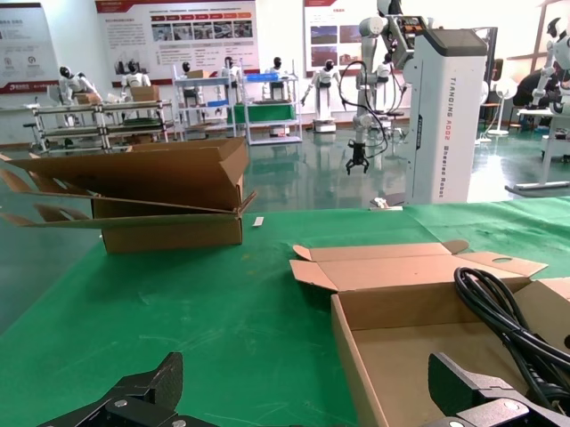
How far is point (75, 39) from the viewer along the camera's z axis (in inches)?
206.77

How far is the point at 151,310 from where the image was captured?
45.4 cm

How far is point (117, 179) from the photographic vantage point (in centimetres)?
58.6

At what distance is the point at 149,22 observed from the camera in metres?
5.555

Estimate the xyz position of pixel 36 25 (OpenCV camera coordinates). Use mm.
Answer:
(-3504, -2663, 4932)

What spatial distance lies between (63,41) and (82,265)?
5994mm

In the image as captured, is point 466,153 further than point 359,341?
Yes

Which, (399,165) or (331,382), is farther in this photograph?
(399,165)

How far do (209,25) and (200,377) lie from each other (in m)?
6.284

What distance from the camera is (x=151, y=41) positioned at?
5.643m

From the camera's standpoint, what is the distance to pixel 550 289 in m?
0.353

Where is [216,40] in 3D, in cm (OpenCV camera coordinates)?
(-107.7, -281.3, 569.7)

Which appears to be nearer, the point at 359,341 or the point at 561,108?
the point at 359,341

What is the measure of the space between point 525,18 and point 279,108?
396.0 cm

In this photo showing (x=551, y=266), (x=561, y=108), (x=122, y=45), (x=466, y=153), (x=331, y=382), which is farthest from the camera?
(x=122, y=45)

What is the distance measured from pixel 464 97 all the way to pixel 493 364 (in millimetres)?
1552

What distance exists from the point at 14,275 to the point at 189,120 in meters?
3.591

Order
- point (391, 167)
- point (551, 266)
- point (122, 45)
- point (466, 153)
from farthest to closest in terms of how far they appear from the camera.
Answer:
1. point (122, 45)
2. point (391, 167)
3. point (466, 153)
4. point (551, 266)

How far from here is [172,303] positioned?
46.7 cm

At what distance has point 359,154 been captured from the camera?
3.725m

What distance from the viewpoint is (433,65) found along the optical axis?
1.620 metres

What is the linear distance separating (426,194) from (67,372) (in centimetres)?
175.6

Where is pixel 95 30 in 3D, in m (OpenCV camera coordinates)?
(-2.985, -2.897, 5.520)
